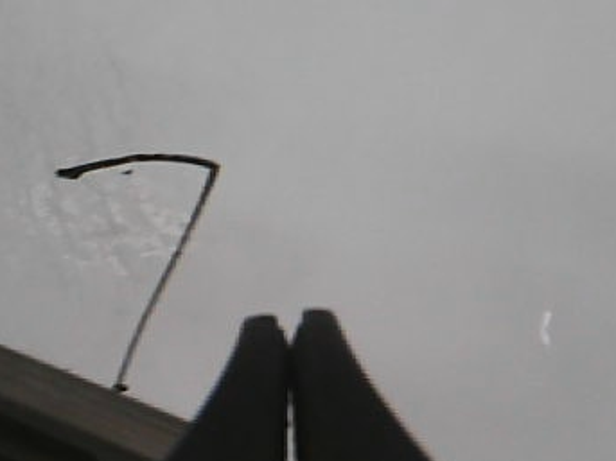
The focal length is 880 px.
What's the z-distance of point 570,243 from the camera? -> The image puts point 570,243 at a depth of 29.5 centimeters.
how far away is point 277,260 from point 324,200 -> Going straight from point 324,200 to point 277,260 covers 2.9 centimeters.
What distance is point 604,237 from the camera at? -> The camera sees point 604,237 at a depth of 29.1 centimeters.
